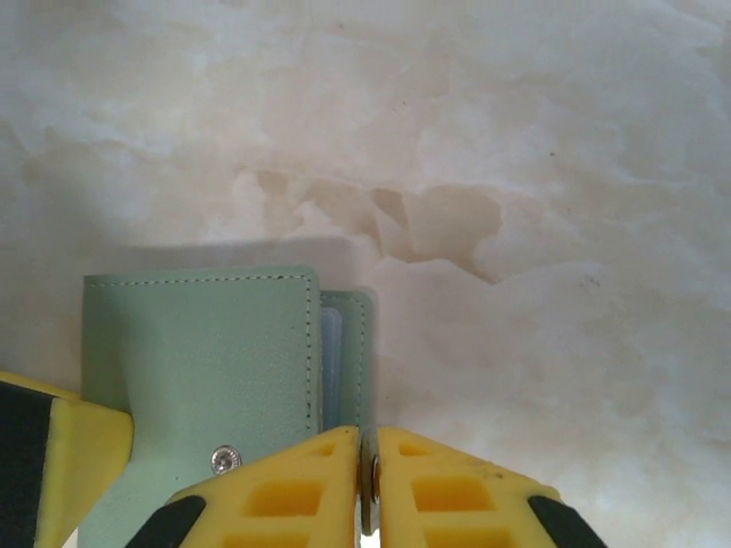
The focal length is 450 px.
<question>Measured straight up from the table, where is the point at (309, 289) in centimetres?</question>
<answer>Its height is 1.9 cm.</answer>
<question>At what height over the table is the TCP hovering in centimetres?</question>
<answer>The drop is 4.3 cm.</answer>
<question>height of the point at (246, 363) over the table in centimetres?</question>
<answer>It's 1.7 cm up.</answer>
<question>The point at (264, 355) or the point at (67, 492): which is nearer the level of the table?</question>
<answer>It's the point at (264, 355).</answer>
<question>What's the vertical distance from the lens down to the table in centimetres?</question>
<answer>It's 13.8 cm up.</answer>
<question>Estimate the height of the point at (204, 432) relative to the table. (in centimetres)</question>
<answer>It's 1.5 cm up.</answer>
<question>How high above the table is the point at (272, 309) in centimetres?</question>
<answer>Its height is 1.8 cm.</answer>
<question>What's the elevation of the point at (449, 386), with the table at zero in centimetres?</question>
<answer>Its height is 0.0 cm.</answer>
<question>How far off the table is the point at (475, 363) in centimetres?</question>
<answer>It's 0.0 cm up.</answer>
